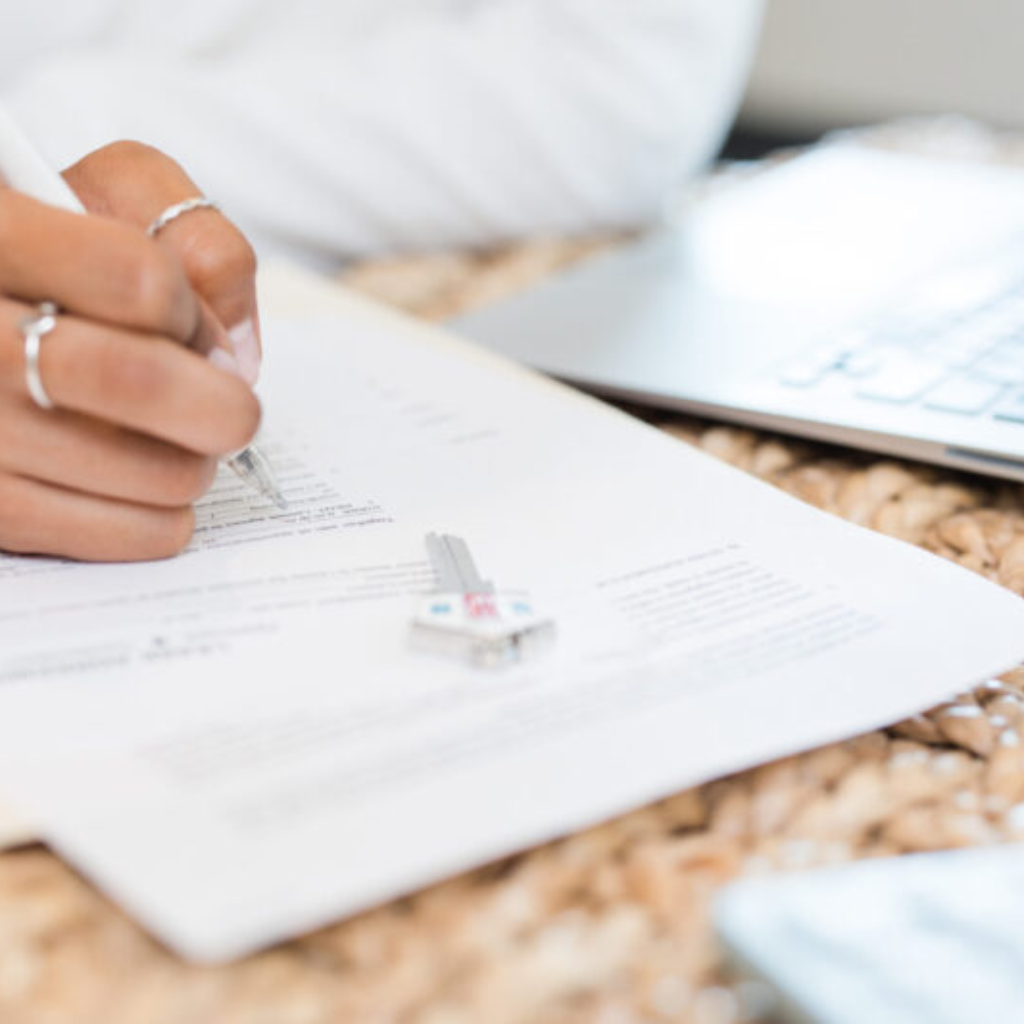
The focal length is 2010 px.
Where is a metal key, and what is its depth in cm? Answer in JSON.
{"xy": [475, 611], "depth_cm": 49.4}
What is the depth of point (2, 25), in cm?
87.5
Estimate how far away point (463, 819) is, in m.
0.436
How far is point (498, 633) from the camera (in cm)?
48.4
